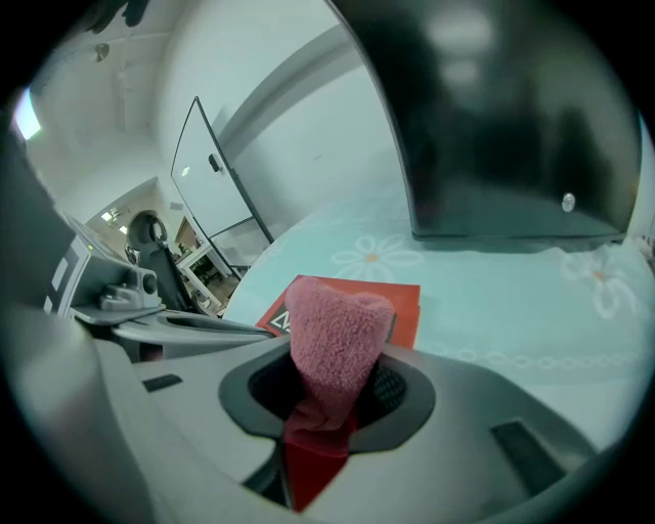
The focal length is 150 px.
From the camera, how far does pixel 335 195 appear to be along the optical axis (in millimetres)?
886

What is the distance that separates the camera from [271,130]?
76.1 cm

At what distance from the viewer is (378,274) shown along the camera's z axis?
21.7cm

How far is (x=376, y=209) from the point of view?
1.377 ft

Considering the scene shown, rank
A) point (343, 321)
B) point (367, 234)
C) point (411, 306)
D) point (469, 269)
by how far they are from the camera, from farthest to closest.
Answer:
point (367, 234), point (469, 269), point (411, 306), point (343, 321)

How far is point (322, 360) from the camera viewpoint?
6.0 cm

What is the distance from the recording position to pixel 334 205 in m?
0.64

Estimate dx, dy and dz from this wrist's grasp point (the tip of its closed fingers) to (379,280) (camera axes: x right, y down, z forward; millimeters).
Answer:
(77, -25, 99)

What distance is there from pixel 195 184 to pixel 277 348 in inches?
62.05

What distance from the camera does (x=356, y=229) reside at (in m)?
0.36

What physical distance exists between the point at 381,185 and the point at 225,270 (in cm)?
284.2

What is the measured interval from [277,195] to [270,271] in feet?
3.01

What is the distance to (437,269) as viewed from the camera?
177 millimetres

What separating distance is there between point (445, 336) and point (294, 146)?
1.05 metres

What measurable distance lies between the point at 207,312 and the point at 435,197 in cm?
103.7

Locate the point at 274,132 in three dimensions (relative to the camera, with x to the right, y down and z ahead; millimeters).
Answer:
(-330, -789, 763)

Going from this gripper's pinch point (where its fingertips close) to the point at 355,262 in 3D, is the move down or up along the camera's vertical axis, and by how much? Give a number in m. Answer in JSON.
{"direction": "up", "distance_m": 0.050}

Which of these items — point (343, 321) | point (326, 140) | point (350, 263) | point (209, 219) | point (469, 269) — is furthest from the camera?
point (209, 219)

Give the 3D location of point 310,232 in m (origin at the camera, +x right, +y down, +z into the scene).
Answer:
(-0.055, -0.086, 0.471)

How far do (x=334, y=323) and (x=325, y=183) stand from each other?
36.78 inches

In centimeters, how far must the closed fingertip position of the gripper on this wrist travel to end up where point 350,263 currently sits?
17.2

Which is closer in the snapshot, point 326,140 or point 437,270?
point 437,270

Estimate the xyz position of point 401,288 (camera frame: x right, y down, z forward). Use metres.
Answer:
(0.070, 0.026, 0.138)

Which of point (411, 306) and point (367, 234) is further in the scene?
point (367, 234)

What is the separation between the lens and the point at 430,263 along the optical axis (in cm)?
19.0

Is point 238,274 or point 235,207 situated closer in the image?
point 235,207

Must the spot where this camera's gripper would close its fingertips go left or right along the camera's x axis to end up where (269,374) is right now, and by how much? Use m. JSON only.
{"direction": "left", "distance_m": 0.019}
